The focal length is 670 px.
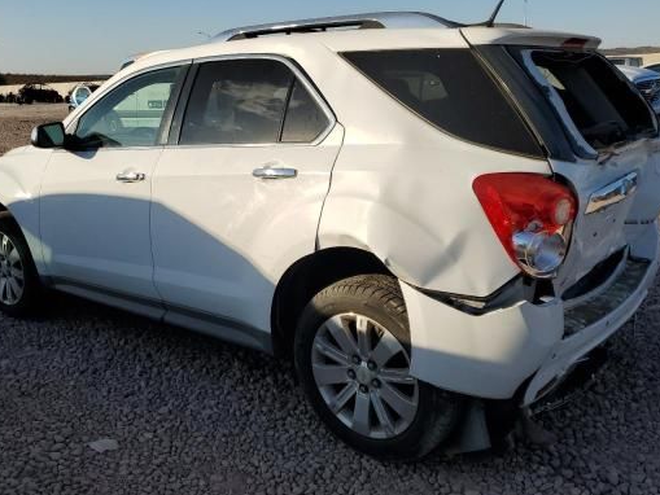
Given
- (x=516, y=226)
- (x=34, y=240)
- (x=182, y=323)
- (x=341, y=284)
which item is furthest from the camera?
(x=34, y=240)

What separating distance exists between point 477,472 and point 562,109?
156cm

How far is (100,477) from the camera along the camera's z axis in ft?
9.37

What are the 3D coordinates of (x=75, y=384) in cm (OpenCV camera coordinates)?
(-143, 77, 373)

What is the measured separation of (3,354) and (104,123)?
1.56m

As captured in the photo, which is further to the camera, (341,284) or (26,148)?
(26,148)

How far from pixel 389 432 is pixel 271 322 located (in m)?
0.75

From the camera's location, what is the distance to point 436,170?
2.58 metres

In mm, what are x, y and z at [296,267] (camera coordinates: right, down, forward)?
(-153, 91, 3027)

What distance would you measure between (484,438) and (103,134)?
281 centimetres

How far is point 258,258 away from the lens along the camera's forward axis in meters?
3.12

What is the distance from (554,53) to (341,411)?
1869mm

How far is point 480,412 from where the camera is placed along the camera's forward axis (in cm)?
270

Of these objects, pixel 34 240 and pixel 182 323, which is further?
pixel 34 240

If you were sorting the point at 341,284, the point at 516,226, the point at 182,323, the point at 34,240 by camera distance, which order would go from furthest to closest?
the point at 34,240
the point at 182,323
the point at 341,284
the point at 516,226

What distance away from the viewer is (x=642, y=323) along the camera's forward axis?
435 cm

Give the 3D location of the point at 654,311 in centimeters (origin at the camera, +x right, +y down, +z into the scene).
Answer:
(218, 43, 454)

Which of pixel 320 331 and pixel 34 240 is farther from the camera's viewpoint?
pixel 34 240

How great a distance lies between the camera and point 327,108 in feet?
9.77

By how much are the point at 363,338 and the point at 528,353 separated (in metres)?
0.71

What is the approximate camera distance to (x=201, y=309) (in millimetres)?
3444

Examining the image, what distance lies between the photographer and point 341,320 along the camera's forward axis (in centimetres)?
288

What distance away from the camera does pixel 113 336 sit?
4389 mm
